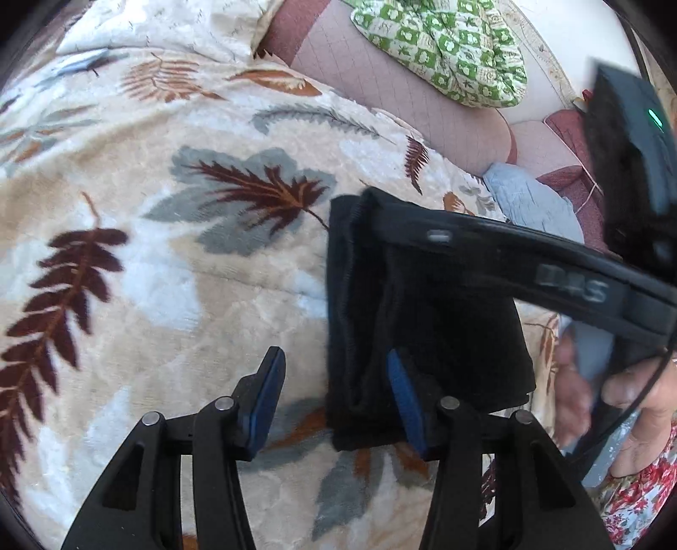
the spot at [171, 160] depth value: 15 centimeters
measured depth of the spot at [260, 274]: 15 centimeters
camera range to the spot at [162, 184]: 14 centimeters
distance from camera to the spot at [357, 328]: 14 centimeters
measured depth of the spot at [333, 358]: 15 centimeters
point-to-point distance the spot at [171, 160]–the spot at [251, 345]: 15 centimeters
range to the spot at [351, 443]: 12 centimeters
